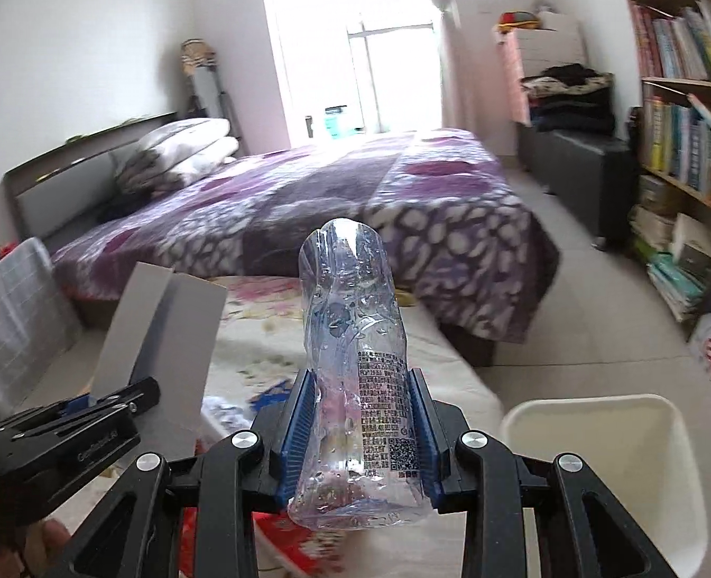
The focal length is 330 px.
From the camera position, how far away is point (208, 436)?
25.5cm

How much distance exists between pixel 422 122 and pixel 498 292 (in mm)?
2237

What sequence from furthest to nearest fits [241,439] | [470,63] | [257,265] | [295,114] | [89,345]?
1. [295,114]
2. [470,63]
3. [89,345]
4. [257,265]
5. [241,439]

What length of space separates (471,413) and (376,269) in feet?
0.746

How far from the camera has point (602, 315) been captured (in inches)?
27.90

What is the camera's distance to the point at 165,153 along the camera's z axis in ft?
4.656

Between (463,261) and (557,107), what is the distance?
1.441m

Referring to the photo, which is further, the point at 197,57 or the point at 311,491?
the point at 197,57

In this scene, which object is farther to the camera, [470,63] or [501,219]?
[470,63]

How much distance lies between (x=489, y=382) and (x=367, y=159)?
2.419 ft

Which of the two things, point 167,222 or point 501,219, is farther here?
point 167,222

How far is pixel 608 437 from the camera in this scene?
25.4 cm

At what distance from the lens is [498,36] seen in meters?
1.545

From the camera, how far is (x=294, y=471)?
75 millimetres

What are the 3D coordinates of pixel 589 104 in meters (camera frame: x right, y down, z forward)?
(1.193, -0.964, 1.154)

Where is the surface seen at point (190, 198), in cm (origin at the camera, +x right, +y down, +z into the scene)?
(-69.0, -38.2, 120.7)

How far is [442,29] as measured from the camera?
1.716m

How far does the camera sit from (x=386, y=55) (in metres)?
2.054

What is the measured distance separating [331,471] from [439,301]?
1.571 feet

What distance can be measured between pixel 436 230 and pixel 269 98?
2527 mm

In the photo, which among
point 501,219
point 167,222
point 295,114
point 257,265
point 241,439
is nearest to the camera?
point 241,439

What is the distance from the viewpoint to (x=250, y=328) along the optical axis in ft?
1.506

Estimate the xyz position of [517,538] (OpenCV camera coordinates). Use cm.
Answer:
(3.0, 4.6, 4.1)
